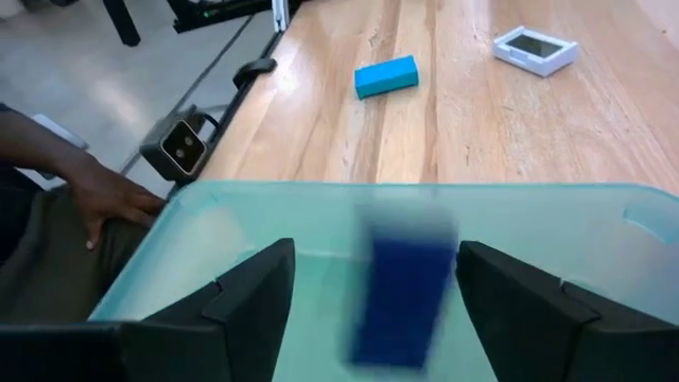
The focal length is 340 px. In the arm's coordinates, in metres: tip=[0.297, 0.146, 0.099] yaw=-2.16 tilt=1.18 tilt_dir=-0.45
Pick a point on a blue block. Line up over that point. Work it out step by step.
Blue block: at (383, 77)
Going straight down, the gripper lands at: (424, 362)
Offset right in the image ≈ 0.009 m, ignoring height (the point only appears left of the landing spot because of the viewpoint)
Offset up in the image ≈ 0.253 m
Image right, in the arm's axes = (cos(yaw), sin(yaw)) = (cos(-2.16), sin(-2.16)) = (-0.556, -0.831)
Image up, in the arm's axes = (-sin(yaw), cos(yaw)) = (0.831, -0.556)
Move = offset right × image right + offset up × image up = 0.009 × (-0.556, -0.831) + 0.253 × (0.831, -0.556) = (0.205, -0.148) m
Goal = tip + move = (0.297, 0.146) + (0.205, -0.148) = (0.502, -0.002) m
Distance to move = √(0.205² + (-0.148)²) = 0.253 m
Lined up before moving (within 0.02 m)? 0.253 ≥ 0.02, so no
